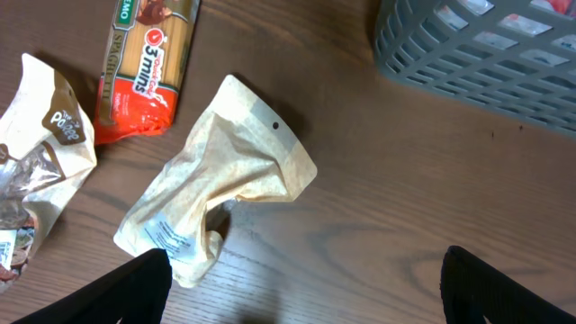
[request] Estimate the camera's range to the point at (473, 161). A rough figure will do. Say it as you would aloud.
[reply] Thirty-six centimetres.
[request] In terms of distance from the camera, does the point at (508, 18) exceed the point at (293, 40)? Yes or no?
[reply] No.
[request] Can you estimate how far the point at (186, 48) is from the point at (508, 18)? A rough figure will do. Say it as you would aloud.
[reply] Twenty-nine centimetres.
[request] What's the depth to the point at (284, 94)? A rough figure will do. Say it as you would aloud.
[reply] Thirty-four centimetres.
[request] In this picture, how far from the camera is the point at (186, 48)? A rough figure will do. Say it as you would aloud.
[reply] Thirty-two centimetres.
